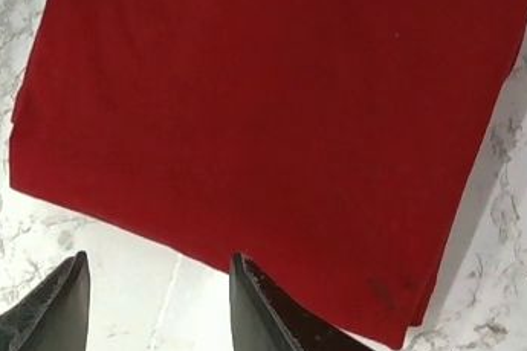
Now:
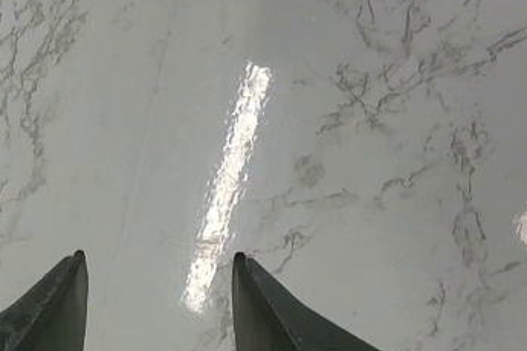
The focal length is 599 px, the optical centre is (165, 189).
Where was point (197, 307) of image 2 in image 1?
hidden
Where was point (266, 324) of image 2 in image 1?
on the gripper
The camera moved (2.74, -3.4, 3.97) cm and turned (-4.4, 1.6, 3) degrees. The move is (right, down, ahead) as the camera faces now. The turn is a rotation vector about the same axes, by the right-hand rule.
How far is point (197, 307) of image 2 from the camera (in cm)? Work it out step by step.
Same point in image 1: hidden, so can't triangulate
Depth ≈ 29.0 cm
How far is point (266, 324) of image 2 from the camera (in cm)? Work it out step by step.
Same point in image 1: it moves with the camera, so can't triangulate
Depth ≈ 10.3 cm
